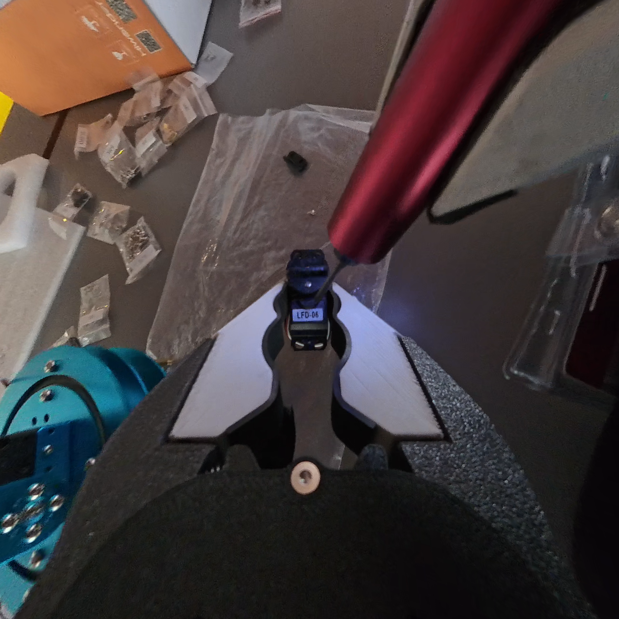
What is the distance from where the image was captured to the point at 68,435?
0.12 metres

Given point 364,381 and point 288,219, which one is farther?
point 288,219

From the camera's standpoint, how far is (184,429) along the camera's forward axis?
6.4 centimetres

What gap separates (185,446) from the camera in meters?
0.06

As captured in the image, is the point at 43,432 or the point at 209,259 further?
the point at 209,259

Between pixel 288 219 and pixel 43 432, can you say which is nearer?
pixel 43 432

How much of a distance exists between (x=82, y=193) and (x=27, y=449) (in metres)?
0.29

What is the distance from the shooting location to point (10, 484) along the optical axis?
97 mm

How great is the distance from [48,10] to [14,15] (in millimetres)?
40

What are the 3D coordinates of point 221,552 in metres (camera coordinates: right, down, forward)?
(-0.014, 0.039, 0.042)

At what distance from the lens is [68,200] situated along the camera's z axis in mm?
289

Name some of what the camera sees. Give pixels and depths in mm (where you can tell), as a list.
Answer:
- screwdriver (402,144): 50 mm
- clear plastic bag (254,214)
- orange box (83,50): 254 mm
- small black servo motor (306,301): 127 mm

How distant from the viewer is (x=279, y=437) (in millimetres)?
165

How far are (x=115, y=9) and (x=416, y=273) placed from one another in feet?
1.06

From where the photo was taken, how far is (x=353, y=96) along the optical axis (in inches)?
7.46

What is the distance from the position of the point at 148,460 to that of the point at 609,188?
219 mm

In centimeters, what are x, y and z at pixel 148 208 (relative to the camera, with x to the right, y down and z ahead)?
(-15.4, -9.7, 24.8)

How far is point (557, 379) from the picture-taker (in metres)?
0.12
